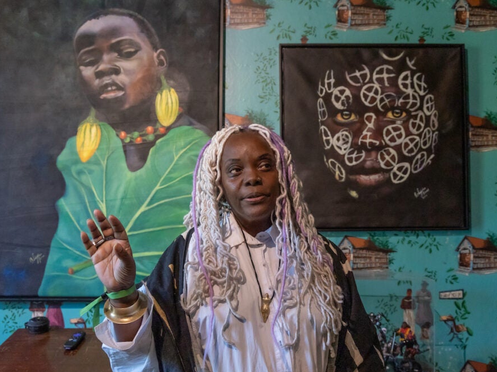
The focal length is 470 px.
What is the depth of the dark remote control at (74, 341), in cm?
170.9
